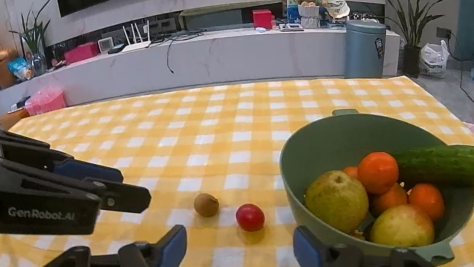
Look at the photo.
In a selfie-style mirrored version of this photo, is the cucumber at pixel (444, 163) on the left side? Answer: yes
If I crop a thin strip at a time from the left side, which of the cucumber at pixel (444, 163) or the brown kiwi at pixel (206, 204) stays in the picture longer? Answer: the cucumber
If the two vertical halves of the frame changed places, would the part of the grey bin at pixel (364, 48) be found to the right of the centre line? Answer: no
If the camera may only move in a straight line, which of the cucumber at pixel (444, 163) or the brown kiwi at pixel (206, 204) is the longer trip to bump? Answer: the brown kiwi
